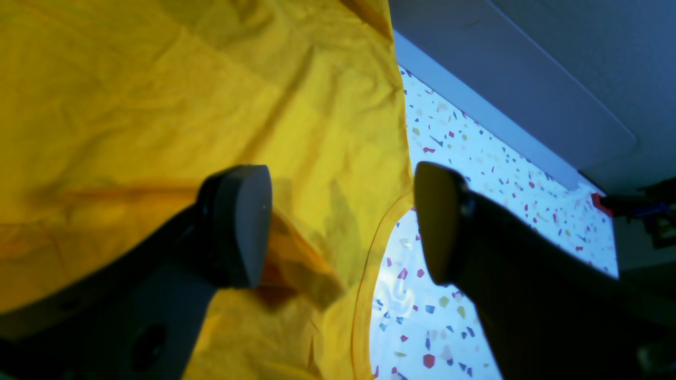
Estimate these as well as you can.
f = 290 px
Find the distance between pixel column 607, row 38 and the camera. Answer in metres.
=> ~0.376 m
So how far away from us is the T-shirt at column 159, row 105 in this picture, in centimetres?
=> ~24.7 cm
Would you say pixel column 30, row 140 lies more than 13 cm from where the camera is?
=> Yep
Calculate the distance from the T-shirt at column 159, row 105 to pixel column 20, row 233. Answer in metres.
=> ~0.130 m
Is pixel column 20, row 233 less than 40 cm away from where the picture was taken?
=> Yep
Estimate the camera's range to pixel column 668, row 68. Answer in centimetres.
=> ~38.5 cm
